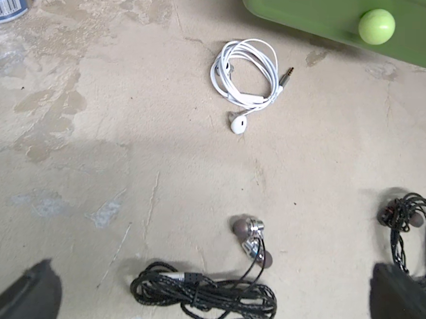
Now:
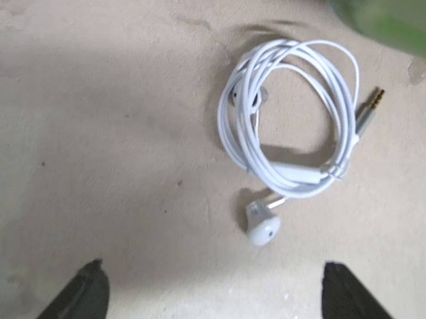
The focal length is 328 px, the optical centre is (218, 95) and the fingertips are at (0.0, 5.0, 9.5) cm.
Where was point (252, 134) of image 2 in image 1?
[229, 79]
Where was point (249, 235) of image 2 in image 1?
[233, 130]
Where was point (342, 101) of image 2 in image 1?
[271, 71]
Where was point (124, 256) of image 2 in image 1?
[173, 138]
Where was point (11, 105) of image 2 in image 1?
[115, 74]
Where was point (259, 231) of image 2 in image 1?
[237, 122]
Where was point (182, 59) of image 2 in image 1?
[190, 55]
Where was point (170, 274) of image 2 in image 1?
[195, 148]
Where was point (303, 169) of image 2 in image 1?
[256, 96]
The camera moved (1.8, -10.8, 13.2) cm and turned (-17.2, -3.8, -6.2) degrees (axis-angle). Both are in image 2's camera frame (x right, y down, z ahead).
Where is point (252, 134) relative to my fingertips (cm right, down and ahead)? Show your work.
Match in image 1: (229, 79)
Lens distortion: small
With the camera's turn undone = (229, 79) rotated by (17.2, 3.8, 6.2) degrees = (260, -22)
Shift in y = -22 - 134 = -156 px
Pixels from centre = -22 - 95 = -117 px
Depth = (focal length · move down - pixels from centre · move ahead) / shift = (328 · (-10.8) - (-117) · 13.2) / (-156) = (-3542.4 - (-1544.4)) / (-156) = -1998 / (-156) = 12.8 cm
Right of the camera = (x - centre x) · depth / focal length = (252 - 218) · 12.8 / 328 = 1.3 cm
Down from the camera = (y - centre y) · depth / focal length = (134 - 95) · 12.8 / 328 = 1.5 cm
Offset = (right, down, depth) - fingertips = (1.3, 1.5, 12.8) - (0.0, 5.0, 9.5) = (1.3, -3.5, 3.3) cm
Between the fingers? no
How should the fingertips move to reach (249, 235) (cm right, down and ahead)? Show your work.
Match in image 1: (233, 130)
Lens distortion: small
With the camera's turn undone = (233, 130) rotated by (17.2, 3.8, 6.2) degrees = (257, 33)
Shift in y = 33 - 235 = -202 px
Pixels from centre = 33 - 95 = -62 px
Depth = (focal length · move down - pixels from centre · move ahead) / shift = (328 · (-10.8) - (-62) · 13.2) / (-202) = (-3542.4 - (-818.4)) / (-202) = -2724 / (-202) = 13.5 cm
Right of the camera ≈ 1.3 cm
Down from the camera ≈ 5.4 cm
Offset = (right, down, depth) - fingertips = (1.3, 5.4, 13.5) - (0.0, 5.0, 9.5) = (1.3, 0.4, 4.0) cm
Between the fingers? no
